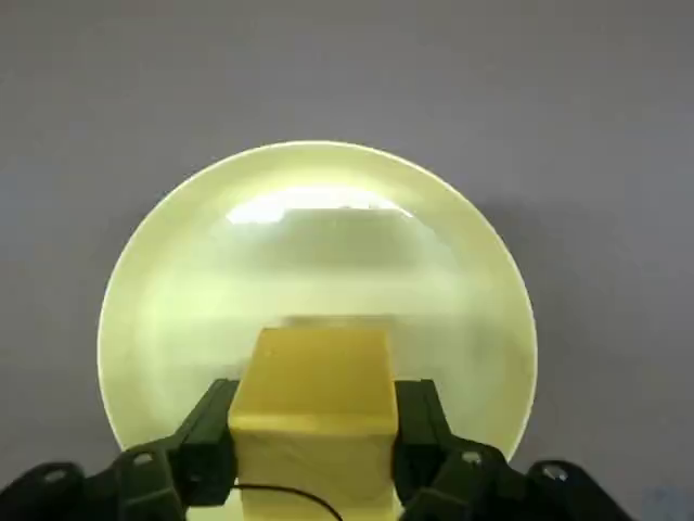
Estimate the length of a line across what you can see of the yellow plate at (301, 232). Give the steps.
True span ≈ 17.9 cm
Opposite edges: (106, 291), (528, 302)
Apparent span = √((528 − 106)² + (302 − 291)²) = 422 px
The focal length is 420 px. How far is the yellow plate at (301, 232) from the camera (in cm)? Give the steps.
Depth = focal length × true span ÷ apparent span = 420 × 17.9 ÷ 422 = 17.8 cm
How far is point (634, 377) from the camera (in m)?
0.19
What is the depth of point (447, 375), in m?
0.19
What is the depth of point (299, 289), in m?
0.19
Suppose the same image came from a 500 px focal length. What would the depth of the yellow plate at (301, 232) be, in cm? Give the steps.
Depth = focal length × true span ÷ apparent span = 500 × 17.9 ÷ 422 = 21.2 cm
